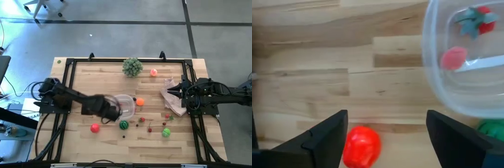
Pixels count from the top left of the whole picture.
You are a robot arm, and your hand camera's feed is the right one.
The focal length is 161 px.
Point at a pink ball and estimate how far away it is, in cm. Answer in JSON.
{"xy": [454, 58], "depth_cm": 21.9}
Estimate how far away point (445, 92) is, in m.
0.228
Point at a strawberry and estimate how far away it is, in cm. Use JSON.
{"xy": [476, 22], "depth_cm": 20.3}
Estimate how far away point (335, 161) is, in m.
0.084
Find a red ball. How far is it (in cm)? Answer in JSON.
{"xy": [361, 148], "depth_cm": 22.8}
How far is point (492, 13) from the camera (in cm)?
20.3
